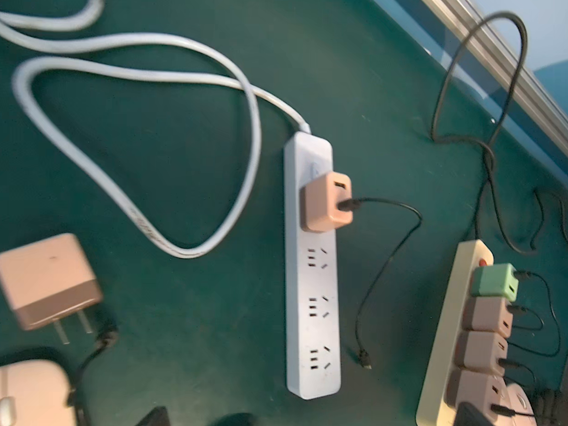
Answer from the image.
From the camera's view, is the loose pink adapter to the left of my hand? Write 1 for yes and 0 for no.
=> 1
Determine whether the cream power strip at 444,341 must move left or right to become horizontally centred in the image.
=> left
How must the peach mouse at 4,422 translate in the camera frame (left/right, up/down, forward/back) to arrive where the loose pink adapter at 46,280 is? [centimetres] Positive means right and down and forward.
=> [0.9, -6.9, 1.7]
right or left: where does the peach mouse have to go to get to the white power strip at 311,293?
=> right
